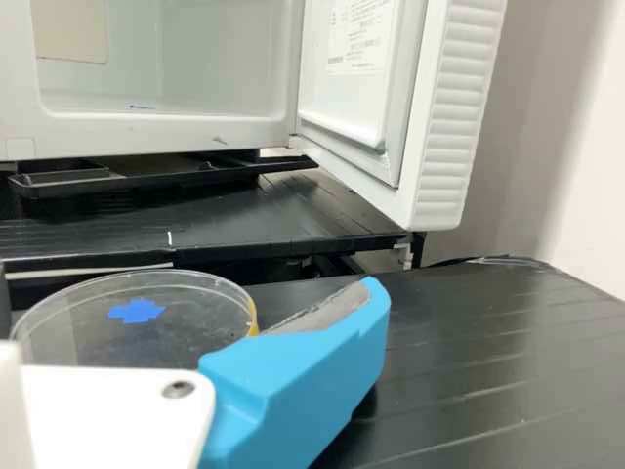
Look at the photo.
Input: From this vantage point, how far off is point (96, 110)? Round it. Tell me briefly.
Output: The depth is 0.38 metres.
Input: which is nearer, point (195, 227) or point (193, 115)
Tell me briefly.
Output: Going with point (195, 227).
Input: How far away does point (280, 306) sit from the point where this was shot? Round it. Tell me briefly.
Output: That's 0.22 metres.
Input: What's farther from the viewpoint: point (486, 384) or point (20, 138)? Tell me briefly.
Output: Point (20, 138), by depth.
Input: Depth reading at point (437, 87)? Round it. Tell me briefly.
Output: I'd say 0.22 metres.
